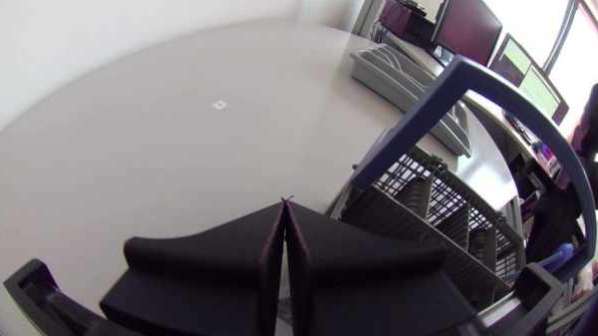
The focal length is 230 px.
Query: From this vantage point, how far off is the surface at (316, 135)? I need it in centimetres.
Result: Around 32.8 cm
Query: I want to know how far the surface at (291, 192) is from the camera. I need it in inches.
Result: Around 10.1 in
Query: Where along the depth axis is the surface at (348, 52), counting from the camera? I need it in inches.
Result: Around 24.0 in
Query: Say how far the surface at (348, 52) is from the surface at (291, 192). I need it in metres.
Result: Around 0.536 m
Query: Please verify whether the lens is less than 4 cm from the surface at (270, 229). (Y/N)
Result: N
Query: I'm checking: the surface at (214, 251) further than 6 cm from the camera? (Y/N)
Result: N
